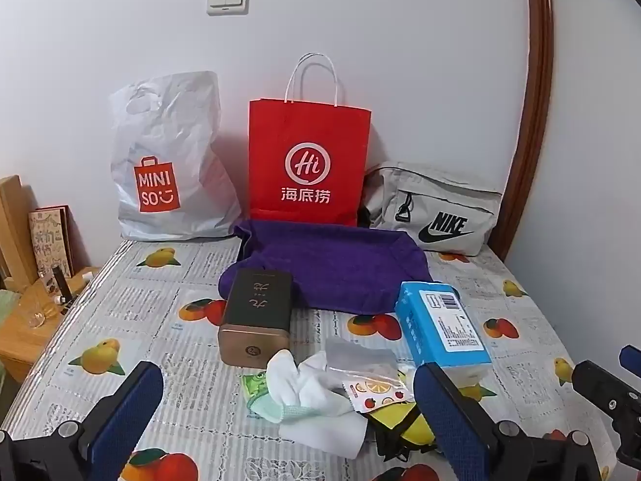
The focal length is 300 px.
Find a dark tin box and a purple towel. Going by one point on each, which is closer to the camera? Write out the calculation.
Dark tin box: pixel (258, 315), depth: about 33.6 cm
Purple towel: pixel (333, 265), depth: about 53.5 cm
Depths: 33.6 < 53.5
Closer to the camera: dark tin box
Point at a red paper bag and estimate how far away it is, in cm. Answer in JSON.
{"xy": [308, 159], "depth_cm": 53.1}
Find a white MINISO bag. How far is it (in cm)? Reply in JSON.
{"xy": [170, 159], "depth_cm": 44.3}
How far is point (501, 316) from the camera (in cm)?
45.3
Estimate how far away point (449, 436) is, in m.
0.074
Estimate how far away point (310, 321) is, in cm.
42.2
